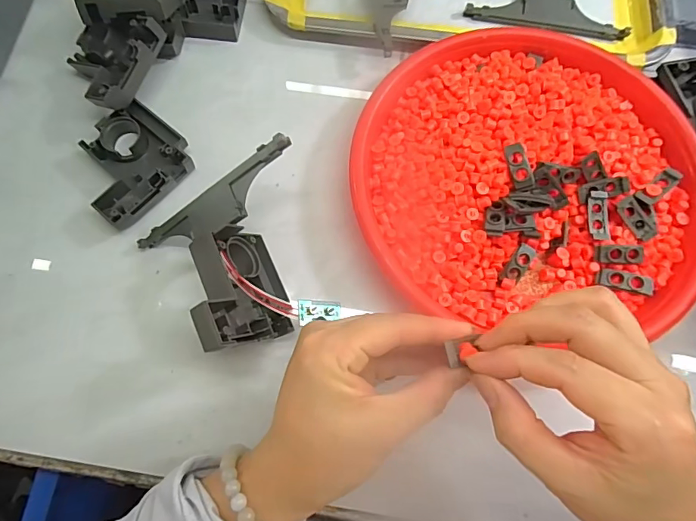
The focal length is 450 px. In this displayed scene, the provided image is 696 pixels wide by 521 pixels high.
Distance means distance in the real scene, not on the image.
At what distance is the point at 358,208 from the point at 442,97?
11.6 cm

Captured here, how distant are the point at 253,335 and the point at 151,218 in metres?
0.13

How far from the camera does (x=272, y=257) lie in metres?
0.33

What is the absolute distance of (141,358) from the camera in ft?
1.01

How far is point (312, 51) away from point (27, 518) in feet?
1.48

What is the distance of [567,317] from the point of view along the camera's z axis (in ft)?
0.66

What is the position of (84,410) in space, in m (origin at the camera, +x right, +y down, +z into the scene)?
(-0.179, 0.101, 0.301)

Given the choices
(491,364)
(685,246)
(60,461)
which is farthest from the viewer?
(685,246)

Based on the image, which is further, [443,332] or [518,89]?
[518,89]

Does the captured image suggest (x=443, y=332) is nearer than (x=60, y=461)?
Yes

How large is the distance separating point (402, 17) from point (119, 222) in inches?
11.64

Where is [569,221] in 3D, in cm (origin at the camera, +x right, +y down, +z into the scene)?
(16.1, -2.9, 34.1)

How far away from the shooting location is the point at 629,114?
1.156 ft

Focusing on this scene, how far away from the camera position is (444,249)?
1.065 feet

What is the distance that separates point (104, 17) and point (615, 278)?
0.43m

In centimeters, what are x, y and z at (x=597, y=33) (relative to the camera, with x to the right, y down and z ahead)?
(21.6, -19.8, 39.3)

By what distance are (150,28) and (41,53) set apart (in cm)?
11.8

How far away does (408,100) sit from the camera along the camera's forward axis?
13.87 inches

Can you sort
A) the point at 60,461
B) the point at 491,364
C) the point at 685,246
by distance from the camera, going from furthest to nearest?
the point at 685,246
the point at 60,461
the point at 491,364

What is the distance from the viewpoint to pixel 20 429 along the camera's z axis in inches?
12.00

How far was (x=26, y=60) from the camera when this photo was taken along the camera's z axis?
0.35 metres

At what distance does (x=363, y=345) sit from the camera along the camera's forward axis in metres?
0.21

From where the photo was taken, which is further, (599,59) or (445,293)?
(599,59)
